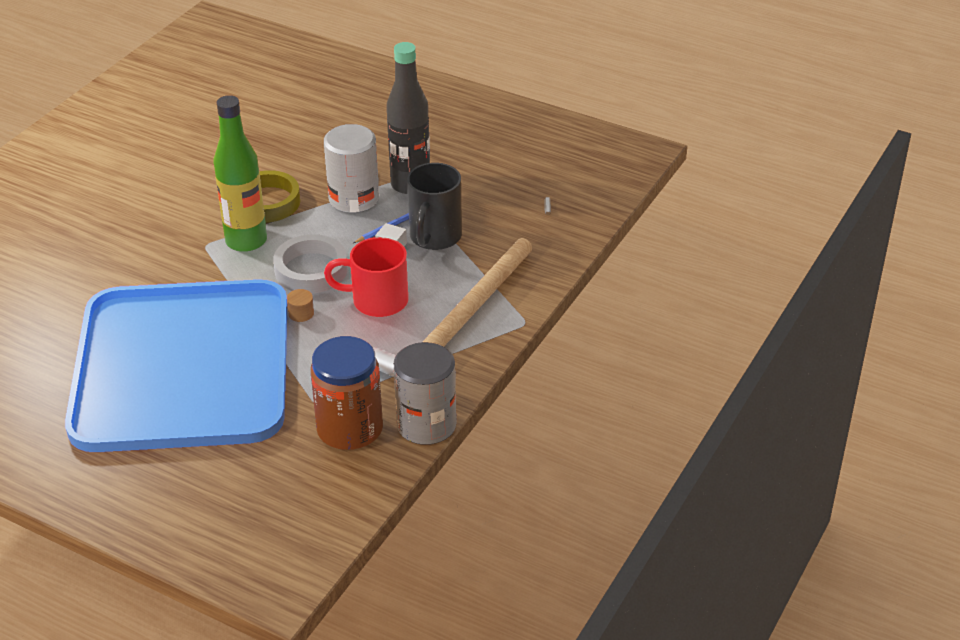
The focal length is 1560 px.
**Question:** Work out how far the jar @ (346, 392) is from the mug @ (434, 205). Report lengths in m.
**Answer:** 0.41 metres

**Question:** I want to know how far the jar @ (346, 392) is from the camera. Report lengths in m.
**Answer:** 1.84 metres

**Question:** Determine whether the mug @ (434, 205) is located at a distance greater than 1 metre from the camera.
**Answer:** yep

